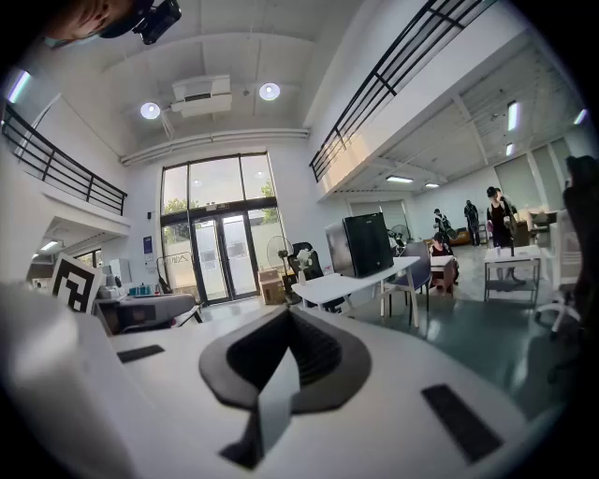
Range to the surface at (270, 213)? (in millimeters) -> 4093mm
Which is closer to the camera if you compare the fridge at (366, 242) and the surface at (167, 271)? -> the fridge at (366, 242)
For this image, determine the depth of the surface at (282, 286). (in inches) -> 121.0in
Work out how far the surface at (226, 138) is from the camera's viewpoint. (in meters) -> 3.456m
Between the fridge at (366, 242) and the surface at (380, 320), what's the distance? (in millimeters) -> 1182mm
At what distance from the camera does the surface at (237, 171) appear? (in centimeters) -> 399.4cm
